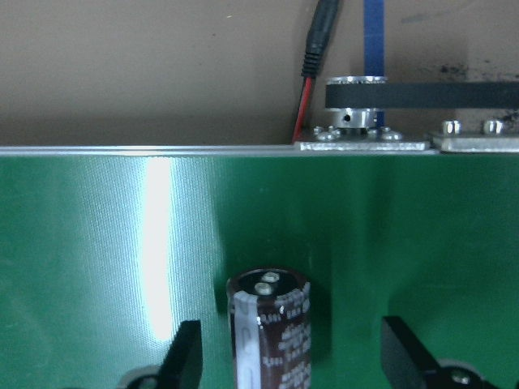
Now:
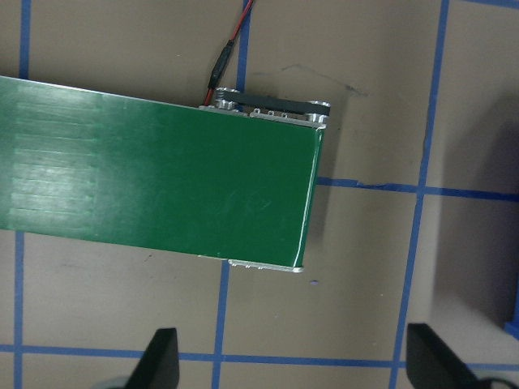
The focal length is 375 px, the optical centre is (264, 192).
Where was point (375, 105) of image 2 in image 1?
out of view
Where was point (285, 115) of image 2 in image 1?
out of view
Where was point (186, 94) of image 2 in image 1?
[258, 97]
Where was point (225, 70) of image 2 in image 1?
[337, 26]
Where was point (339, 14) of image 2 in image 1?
out of view
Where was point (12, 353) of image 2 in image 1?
out of view
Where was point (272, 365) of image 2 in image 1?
out of view
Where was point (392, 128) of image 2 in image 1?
out of view
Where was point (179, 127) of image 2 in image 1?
[253, 202]
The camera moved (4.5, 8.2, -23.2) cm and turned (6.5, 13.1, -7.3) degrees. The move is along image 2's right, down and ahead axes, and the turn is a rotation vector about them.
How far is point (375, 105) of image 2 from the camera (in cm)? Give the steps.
Same point in image 1: out of view, so can't triangulate
Estimated depth ≈ 45.4 cm
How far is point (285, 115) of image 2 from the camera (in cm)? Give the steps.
Same point in image 1: out of view, so can't triangulate
Estimated depth ≈ 38.4 cm
